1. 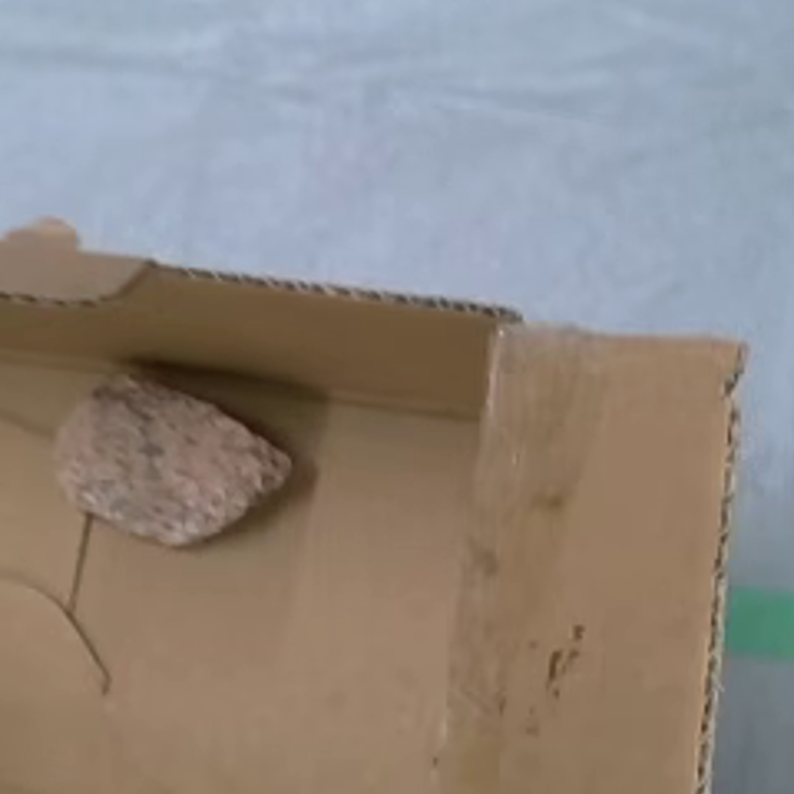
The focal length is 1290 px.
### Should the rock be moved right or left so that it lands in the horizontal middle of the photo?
right

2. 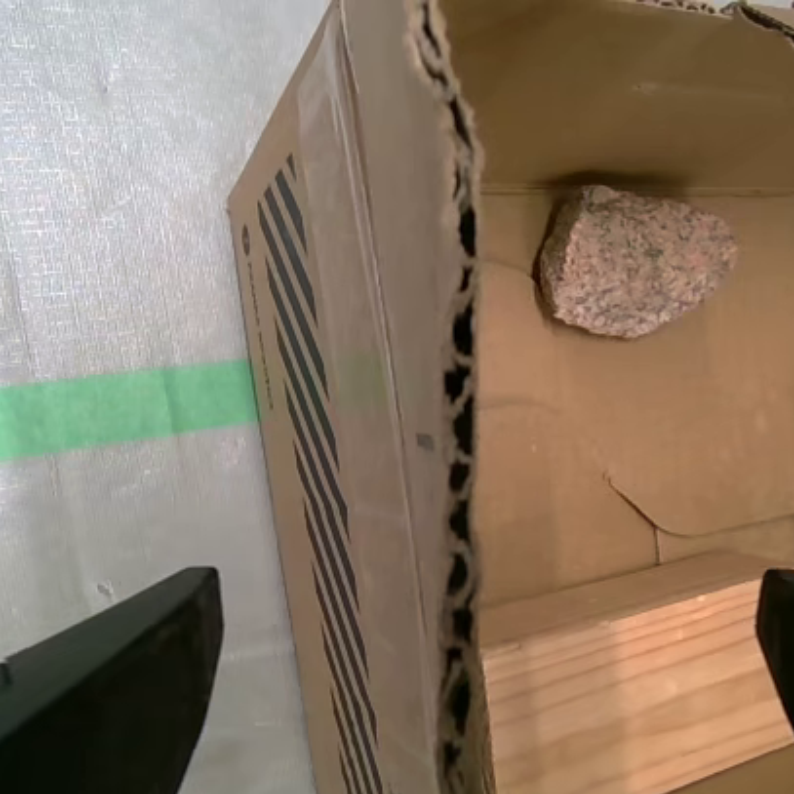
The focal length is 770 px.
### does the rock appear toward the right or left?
right

